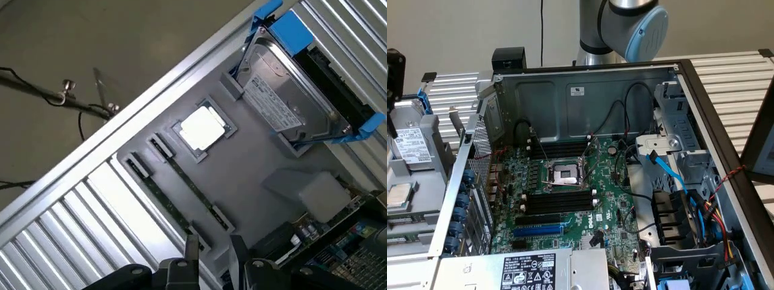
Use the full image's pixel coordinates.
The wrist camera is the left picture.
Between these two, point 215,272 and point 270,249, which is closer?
point 270,249

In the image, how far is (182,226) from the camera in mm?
307

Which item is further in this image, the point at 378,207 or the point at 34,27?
the point at 34,27

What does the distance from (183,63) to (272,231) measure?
0.229 metres

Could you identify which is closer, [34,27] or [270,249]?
[270,249]

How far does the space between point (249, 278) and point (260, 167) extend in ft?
0.791

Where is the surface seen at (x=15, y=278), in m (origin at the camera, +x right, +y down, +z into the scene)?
(-0.227, 0.171, 0.335)

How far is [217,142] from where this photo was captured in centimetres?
32.5

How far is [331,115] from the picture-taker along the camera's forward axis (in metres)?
0.182

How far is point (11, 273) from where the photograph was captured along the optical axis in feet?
1.101

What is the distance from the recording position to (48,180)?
0.337m

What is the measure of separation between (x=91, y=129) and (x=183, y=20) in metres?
0.648

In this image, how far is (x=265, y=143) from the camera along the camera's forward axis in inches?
12.76

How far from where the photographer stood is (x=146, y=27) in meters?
1.228

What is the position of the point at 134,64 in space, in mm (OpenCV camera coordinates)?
(-273, -368, 1217)

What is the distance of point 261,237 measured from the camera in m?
0.320

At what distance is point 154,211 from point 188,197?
0.051 m
